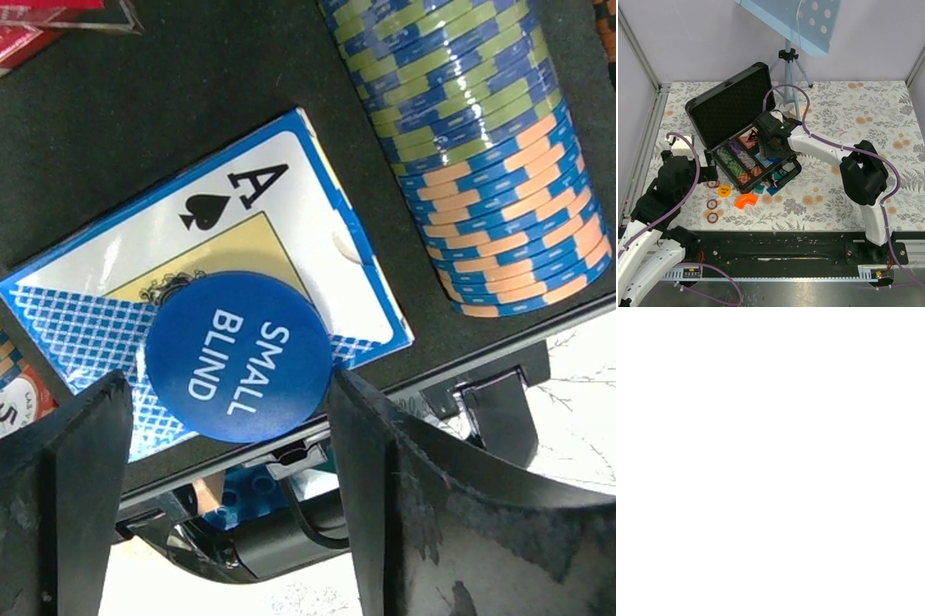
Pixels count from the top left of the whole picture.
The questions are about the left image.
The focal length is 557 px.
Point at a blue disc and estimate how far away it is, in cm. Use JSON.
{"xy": [238, 355], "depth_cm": 13.8}
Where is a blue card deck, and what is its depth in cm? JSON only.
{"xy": [261, 212], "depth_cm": 13.2}
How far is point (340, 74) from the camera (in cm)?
12.8
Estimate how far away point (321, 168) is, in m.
0.127
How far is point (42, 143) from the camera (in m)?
0.138
